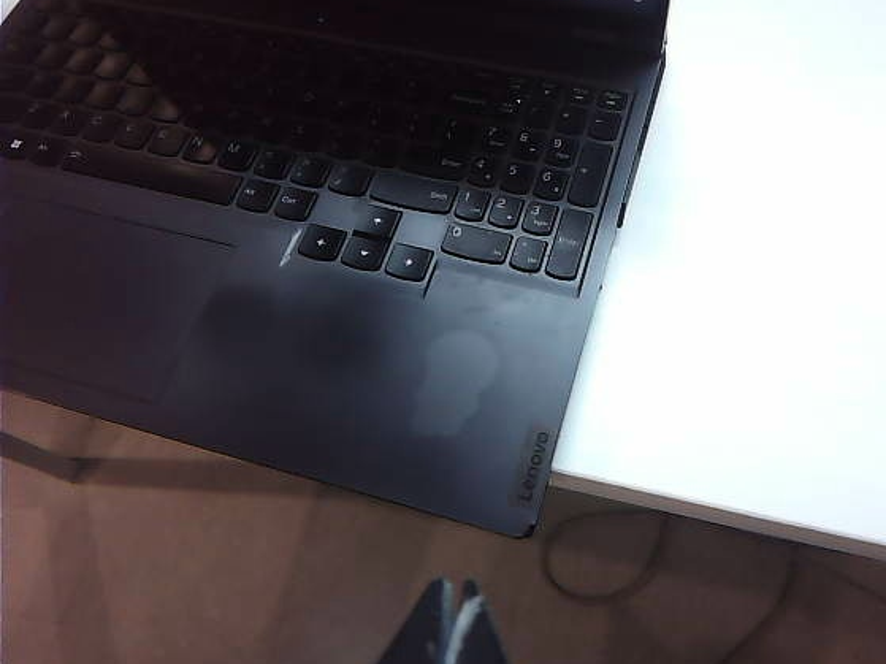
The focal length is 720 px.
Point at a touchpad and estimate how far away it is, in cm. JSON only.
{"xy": [103, 295], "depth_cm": 31.7}
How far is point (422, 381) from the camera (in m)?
0.287
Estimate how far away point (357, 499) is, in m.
1.050
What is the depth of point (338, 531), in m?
1.030
